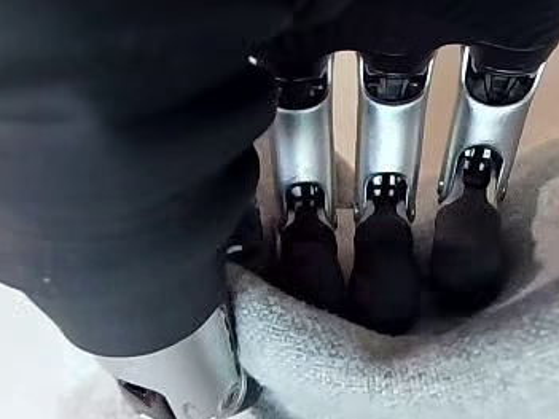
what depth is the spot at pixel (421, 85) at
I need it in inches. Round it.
approx. 4 inches
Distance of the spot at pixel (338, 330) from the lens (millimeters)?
approx. 84 millimeters
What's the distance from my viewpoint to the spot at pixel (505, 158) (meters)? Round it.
approx. 0.12 meters
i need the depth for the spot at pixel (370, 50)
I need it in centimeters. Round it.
approx. 9 centimeters
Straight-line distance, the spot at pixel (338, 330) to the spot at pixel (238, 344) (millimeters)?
approx. 18 millimeters
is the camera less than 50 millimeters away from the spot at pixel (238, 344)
no
